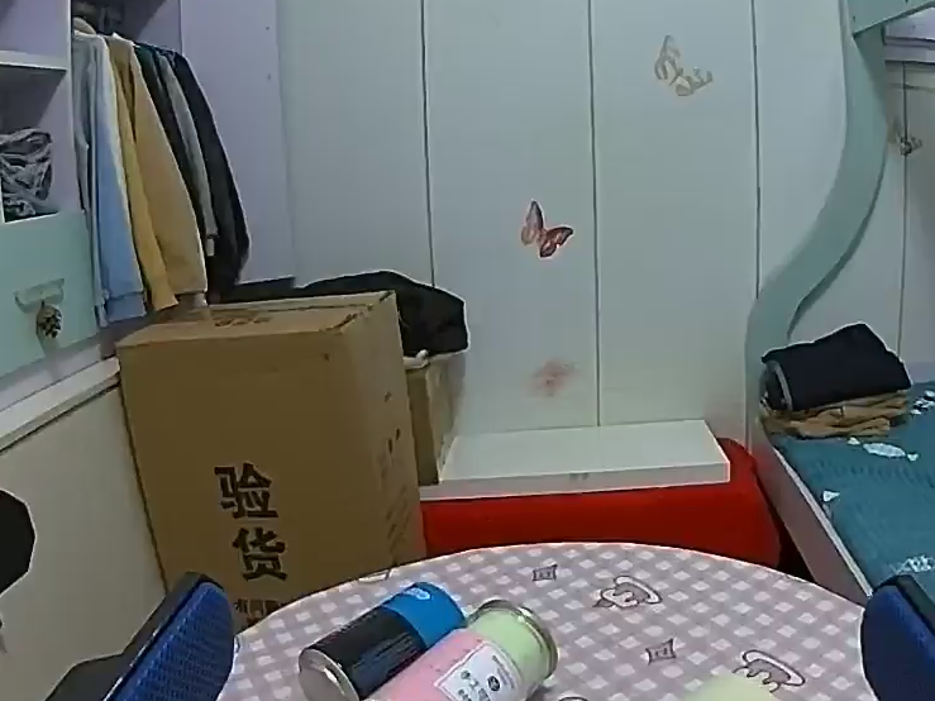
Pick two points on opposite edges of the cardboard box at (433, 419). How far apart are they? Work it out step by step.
Real span ≈ 28.0 cm
Endpoints: (433, 357), (433, 483)
Span in the image = 483 − 357 = 126 px
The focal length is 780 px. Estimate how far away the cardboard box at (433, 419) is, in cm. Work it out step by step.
Distance = focal length × real span ÷ span in the image = 780 × 28.0 ÷ 126 = 173.3 cm
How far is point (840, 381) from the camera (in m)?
1.63
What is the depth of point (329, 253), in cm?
184.9
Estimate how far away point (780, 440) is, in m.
1.67
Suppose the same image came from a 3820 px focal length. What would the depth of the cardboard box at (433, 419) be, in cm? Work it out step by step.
Distance = focal length × real span ÷ span in the image = 3820 × 28.0 ÷ 126 = 848.9 cm
